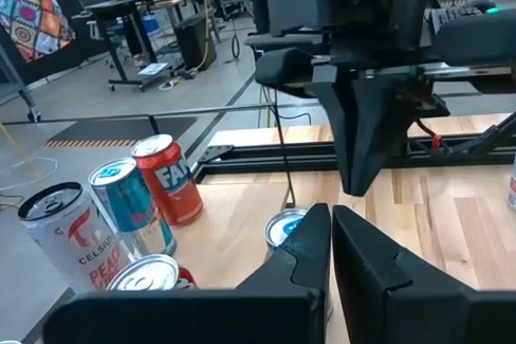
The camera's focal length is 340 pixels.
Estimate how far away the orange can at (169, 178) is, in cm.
47.2
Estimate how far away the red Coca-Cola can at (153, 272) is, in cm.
26.3
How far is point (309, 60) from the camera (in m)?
0.255
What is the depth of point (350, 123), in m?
0.226
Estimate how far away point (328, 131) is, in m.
0.740
